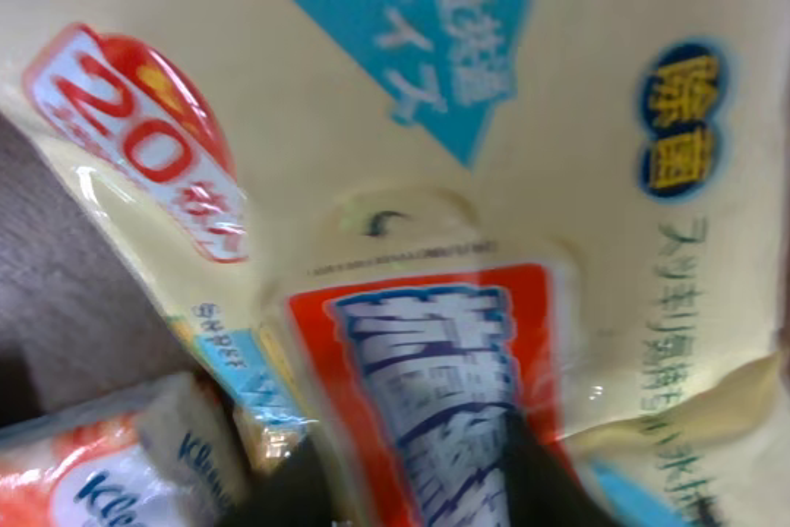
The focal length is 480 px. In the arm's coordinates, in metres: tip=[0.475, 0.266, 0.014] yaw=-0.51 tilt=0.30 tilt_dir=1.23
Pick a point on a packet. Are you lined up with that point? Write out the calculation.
Packet: pixel (123, 461)
Where the gripper would land: (418, 437)
Error right in the image ≈ -0.058 m
Error up in the image ≈ -0.004 m
Image right, in the arm's axes = (cos(yaw), sin(yaw)) = (cos(-0.51), sin(-0.51)) = (0.873, -0.488)
Image up, in the arm's axes = (-sin(yaw), cos(yaw)) = (0.488, 0.873)
Move = error right * image right + error up * image up = -0.058 * (0.873, -0.488) + (-0.004) * (0.488, 0.873) = (-0.053, 0.025) m
New position = tip + move = (0.475, 0.266) + (-0.053, 0.025) = (0.422, 0.291) m
Distance to move = sqrt((-0.053)^2 + 0.025^2) = 0.059 m
Lined up (within 0.02 m)? 0.059 >= 0.02, so no
